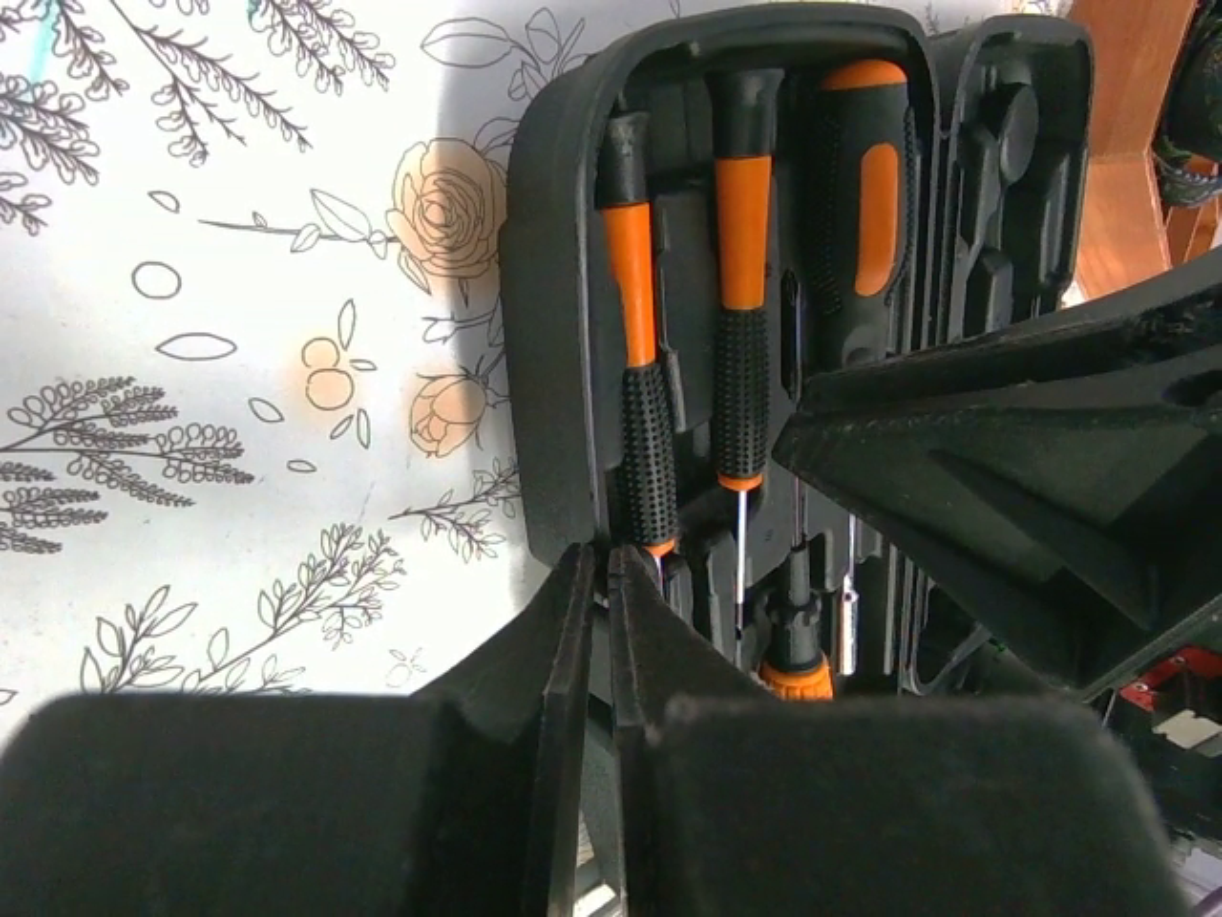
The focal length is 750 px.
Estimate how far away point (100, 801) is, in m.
0.031
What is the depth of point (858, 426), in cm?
15.6
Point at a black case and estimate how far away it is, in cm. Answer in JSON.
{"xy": [558, 287], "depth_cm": 13.3}
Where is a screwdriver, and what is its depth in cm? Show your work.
Location: (646, 472)
Opposite edges: (617, 115), (655, 560)
Size in the image = sqrt((655 - 617)^2 + (560 - 115)^2) = 447 px
Actual size: about 9.2 cm
Depth = focal length * actual size / size in the image = 750 * 9.2 / 447 = 15.4 cm
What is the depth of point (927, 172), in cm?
21.0
